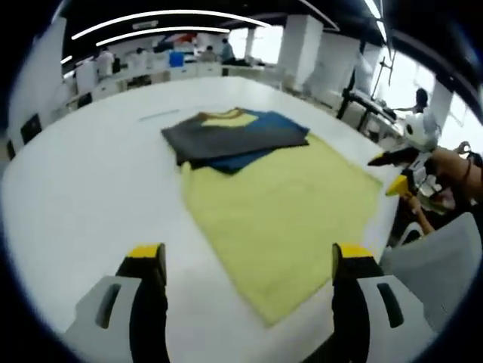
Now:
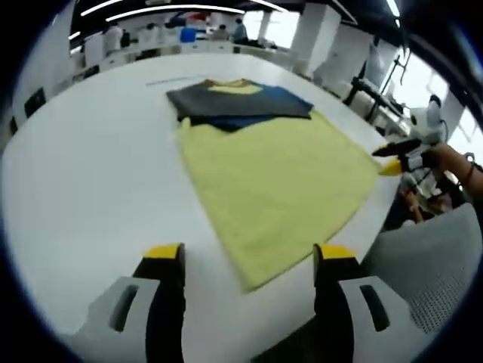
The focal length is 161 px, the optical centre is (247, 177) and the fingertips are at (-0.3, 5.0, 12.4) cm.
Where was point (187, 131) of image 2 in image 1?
[188, 177]
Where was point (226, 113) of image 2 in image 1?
[224, 152]
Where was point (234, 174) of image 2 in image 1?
[241, 221]
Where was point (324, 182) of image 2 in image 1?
[329, 215]
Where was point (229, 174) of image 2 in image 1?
[236, 221]
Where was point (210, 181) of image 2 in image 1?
[219, 230]
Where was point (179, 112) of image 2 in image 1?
[178, 155]
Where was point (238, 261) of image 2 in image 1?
[256, 302]
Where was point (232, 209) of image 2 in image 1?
[244, 256]
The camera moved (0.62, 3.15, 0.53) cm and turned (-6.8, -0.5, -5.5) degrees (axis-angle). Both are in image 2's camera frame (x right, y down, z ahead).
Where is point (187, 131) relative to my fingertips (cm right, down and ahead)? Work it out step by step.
Match in image 1: (188, 177)
Lens distortion: too large to triangulate
Depth by eye ≈ 21.5 cm
Right of the camera ≈ -8.7 cm
Down from the camera ≈ -6.8 cm
Offset = (right, down, depth) − fingertips = (-8.7, -6.8, 21.5) − (-0.3, 5.0, 12.4) = (-8.4, -11.8, 9.1) cm
If I closed now, would that point be between the fingertips? no
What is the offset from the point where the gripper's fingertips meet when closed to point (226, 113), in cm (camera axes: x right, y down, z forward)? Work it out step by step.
Match in image 1: (224, 152)
Lens distortion: too large to triangulate
Depth by eye ≈ 25.6 cm
Right of the camera ≈ -3.7 cm
Down from the camera ≈ -11.0 cm
Offset = (right, down, depth) − fingertips = (-3.7, -11.0, 25.6) − (-0.3, 5.0, 12.4) = (-3.4, -16.0, 13.2) cm
If I closed now, would that point be between the fingertips? no
